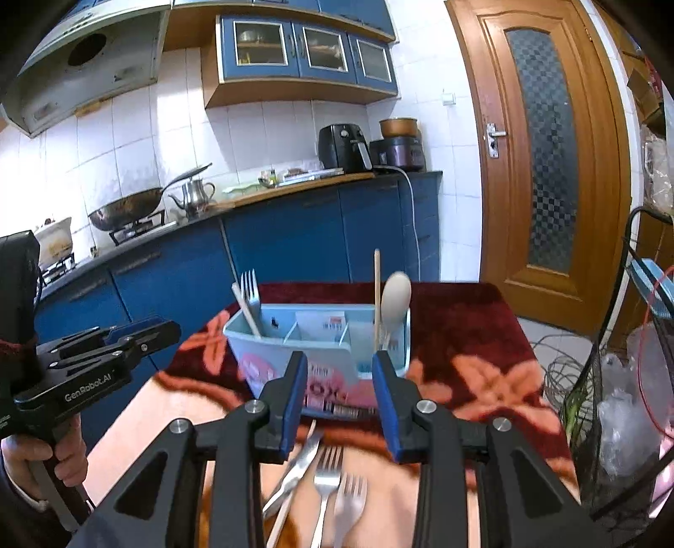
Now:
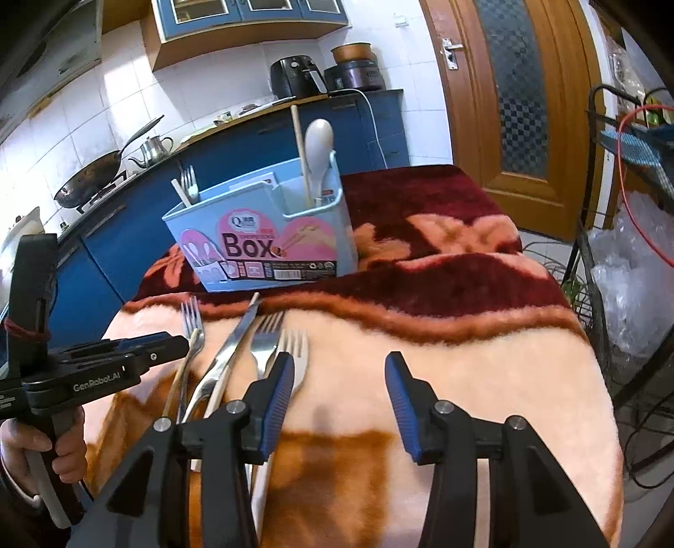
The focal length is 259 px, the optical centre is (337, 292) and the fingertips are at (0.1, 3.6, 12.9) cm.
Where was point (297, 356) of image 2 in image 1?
[357, 496]
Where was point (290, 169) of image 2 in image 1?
[362, 315]
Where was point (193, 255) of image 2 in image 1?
[251, 373]
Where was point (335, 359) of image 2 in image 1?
[387, 501]
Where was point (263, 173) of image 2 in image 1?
[333, 309]
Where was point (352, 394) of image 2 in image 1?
[398, 529]
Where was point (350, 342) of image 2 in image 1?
[400, 487]
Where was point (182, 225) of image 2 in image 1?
[247, 349]
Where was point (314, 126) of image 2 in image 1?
[394, 280]
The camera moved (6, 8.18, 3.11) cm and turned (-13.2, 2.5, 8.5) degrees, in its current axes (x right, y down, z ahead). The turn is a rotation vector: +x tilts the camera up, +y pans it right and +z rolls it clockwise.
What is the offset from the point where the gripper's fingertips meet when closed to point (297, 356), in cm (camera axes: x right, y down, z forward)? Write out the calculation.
Same point in image 1: (357, 496)
Lens distortion: too large to triangulate
Estimated depth ~ 18.1 cm
Right of the camera ~ -2.9 cm
Down from the camera ~ 4.6 cm
From the fingertips = (right, down, depth) - fingertips = (-2.9, 4.6, 18.1) - (0.1, 3.6, 12.9) = (-3.0, 1.0, 5.2) cm
Would closing now pinch that exact spot? no
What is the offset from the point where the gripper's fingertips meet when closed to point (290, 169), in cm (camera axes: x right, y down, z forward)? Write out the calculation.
Same point in image 1: (362, 315)
Lens distortion: too large to triangulate
Estimated depth ~ 23.5 cm
Right of the camera ~ -4.7 cm
Down from the camera ~ -12.3 cm
From the fingertips = (right, down, depth) - fingertips = (-4.7, -12.3, 23.5) - (0.1, 3.6, 12.9) = (-4.8, -15.9, 10.6) cm
Would closing now pinch that exact spot? no
